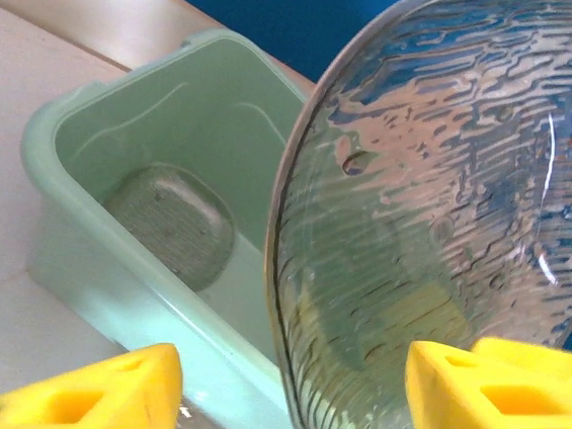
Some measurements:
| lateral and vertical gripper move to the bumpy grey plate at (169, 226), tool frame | 13.6 centimetres left; 13.4 centimetres down |
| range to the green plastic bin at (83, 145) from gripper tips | 23.6 centimetres |
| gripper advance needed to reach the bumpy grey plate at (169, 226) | 33.0 centimetres |
